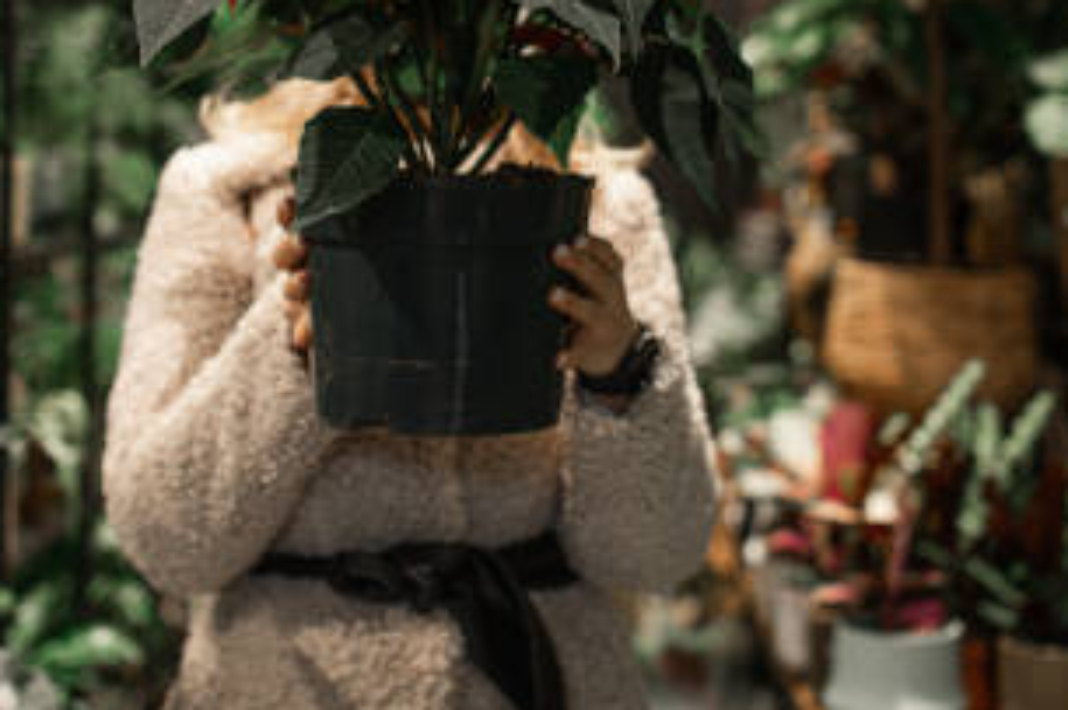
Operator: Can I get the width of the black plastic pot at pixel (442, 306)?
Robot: 0.20 m
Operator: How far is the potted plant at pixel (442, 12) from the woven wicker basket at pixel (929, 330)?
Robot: 1.37 m
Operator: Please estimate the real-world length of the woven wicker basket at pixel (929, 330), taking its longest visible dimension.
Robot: 0.28 m
